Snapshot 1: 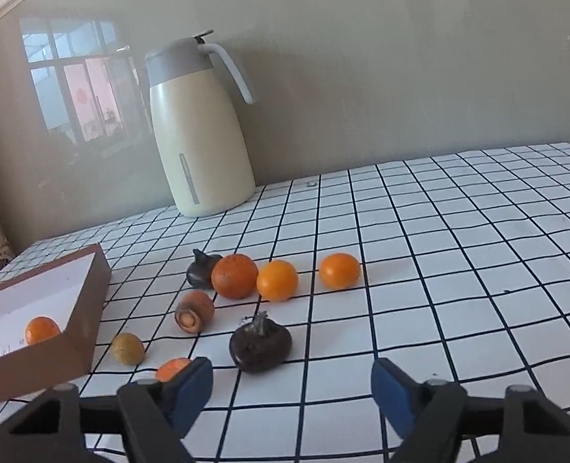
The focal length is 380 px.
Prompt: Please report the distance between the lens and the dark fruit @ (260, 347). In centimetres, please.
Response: 24.5 cm.

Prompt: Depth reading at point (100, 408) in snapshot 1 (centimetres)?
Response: 7.6 cm.

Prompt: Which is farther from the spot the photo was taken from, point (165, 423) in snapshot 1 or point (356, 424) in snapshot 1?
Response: Point (356, 424) in snapshot 1.

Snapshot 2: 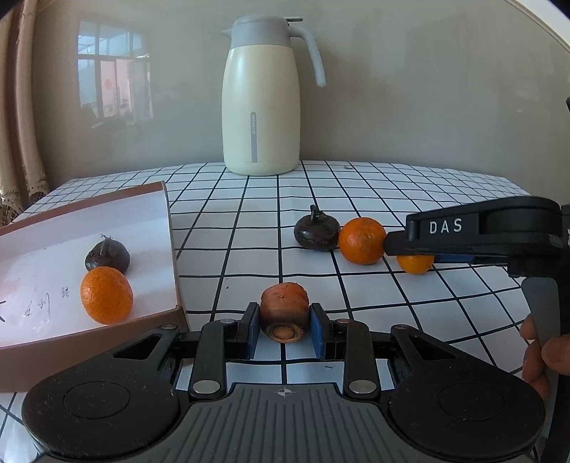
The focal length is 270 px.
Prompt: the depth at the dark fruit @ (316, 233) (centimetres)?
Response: 23.1 cm.

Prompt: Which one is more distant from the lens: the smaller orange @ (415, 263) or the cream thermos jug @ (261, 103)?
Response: The cream thermos jug.

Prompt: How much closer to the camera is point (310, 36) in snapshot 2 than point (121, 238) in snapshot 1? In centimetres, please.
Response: 27.9 cm.

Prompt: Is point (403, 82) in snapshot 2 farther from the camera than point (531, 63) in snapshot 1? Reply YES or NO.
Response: NO.

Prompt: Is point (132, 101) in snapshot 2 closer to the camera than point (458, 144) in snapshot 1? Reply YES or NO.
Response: YES.

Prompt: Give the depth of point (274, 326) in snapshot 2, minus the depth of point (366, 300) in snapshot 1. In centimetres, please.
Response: -16.4 cm.

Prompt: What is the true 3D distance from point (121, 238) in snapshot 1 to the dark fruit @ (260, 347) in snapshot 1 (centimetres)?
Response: 44.4 cm.

